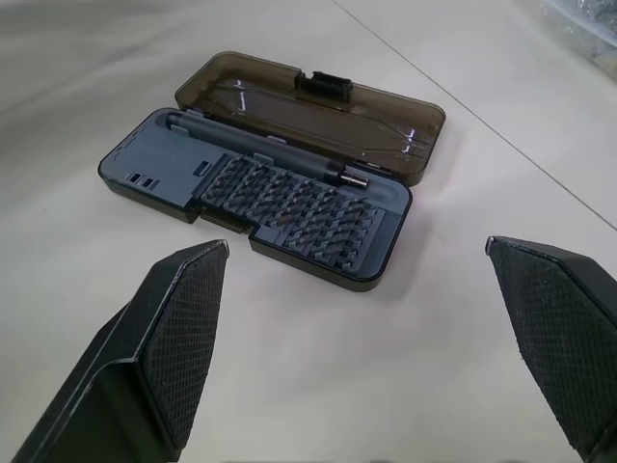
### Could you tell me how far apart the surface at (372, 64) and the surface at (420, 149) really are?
12.4 cm

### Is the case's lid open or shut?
Open

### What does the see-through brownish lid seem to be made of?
Tinted translucent plastic

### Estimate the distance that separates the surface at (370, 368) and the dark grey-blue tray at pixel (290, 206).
10.5 cm

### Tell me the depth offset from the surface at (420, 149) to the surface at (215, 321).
-19.0 cm

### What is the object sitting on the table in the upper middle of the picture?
It is a precision screwdriver set in a case, with a driver handle and rows of bits.

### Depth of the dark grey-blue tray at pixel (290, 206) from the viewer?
23.6 cm

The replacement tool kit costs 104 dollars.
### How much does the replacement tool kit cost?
The replacement tool kit costs 104 dollars.

